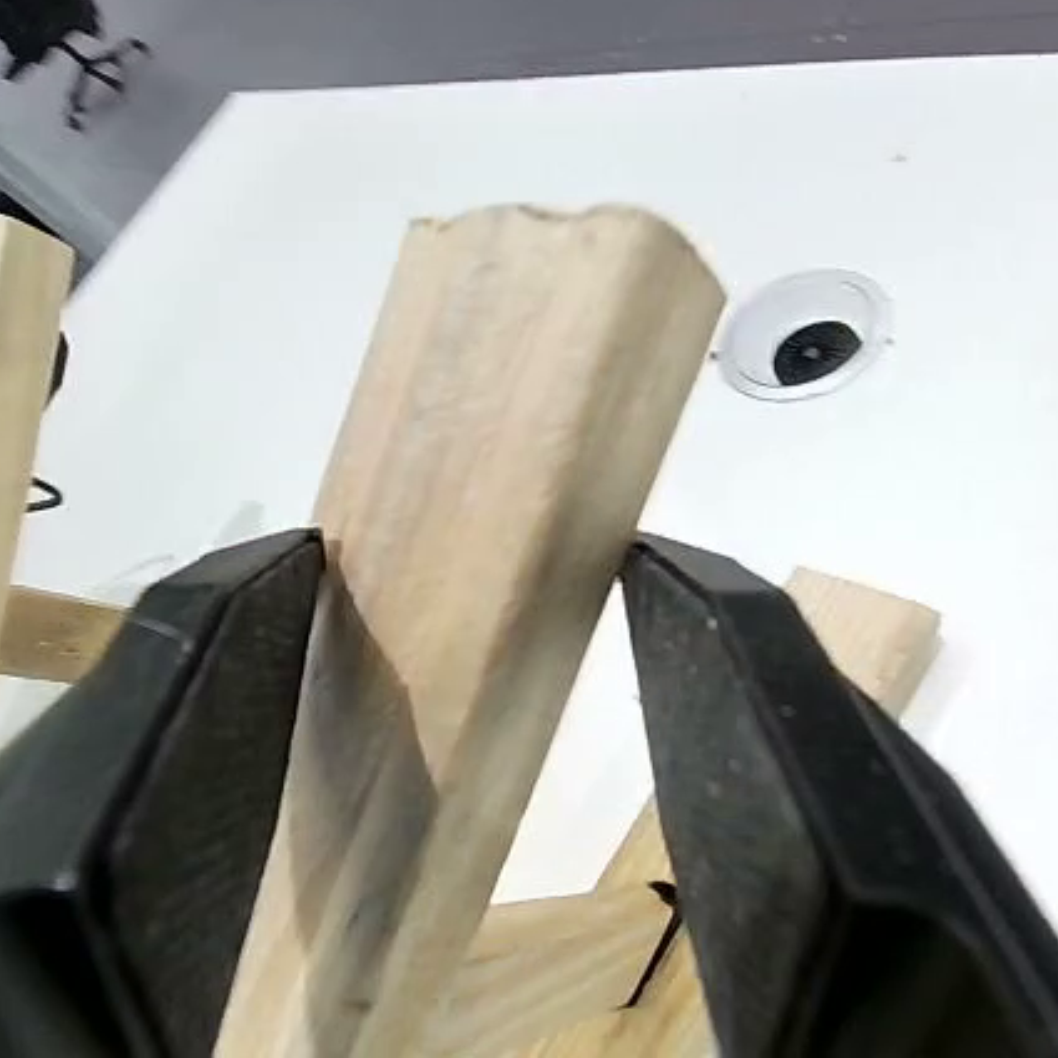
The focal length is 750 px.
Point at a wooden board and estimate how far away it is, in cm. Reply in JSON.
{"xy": [541, 337], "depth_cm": 8.5}
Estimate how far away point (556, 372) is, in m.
0.083
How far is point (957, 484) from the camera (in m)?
0.224
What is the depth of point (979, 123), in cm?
27.4
